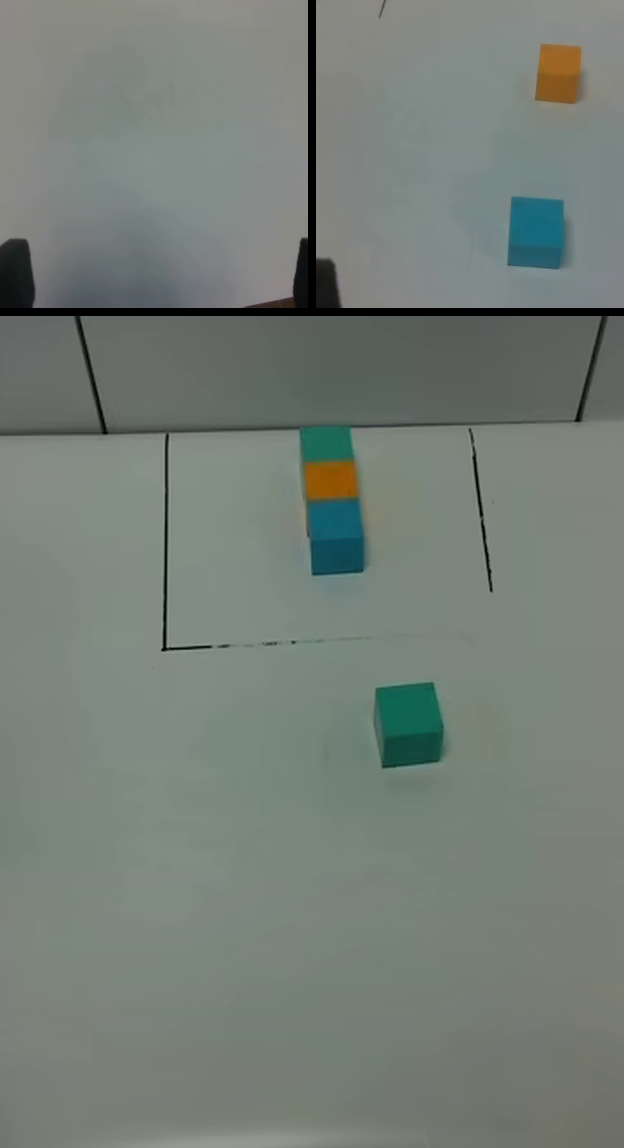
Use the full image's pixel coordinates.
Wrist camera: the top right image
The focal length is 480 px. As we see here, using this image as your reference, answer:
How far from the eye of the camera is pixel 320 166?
0.45 m

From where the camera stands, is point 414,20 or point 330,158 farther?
point 414,20

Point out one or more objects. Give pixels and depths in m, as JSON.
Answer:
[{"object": "blue cube", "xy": [535, 232], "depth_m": 0.358}, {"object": "orange cube", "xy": [559, 73], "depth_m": 0.460}]

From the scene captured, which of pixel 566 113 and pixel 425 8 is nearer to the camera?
pixel 566 113

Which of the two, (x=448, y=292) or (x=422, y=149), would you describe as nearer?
(x=448, y=292)

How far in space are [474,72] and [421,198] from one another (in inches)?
6.65

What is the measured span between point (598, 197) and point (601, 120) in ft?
0.30

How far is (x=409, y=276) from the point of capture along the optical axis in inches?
15.05

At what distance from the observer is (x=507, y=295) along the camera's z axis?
14.50 inches

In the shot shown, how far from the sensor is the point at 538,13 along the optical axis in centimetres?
58.4

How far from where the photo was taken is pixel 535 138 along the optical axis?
1.522 feet

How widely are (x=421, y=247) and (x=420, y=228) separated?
0.02 metres

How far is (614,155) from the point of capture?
446mm

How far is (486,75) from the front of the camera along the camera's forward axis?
52.1 centimetres

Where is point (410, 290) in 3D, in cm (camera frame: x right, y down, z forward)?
(-4.6, 10.6, 37.4)

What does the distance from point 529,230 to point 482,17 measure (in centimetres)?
31.9

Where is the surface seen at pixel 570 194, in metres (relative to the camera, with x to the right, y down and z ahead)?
(0.089, 0.036, 0.422)

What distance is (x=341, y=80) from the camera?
1.717ft
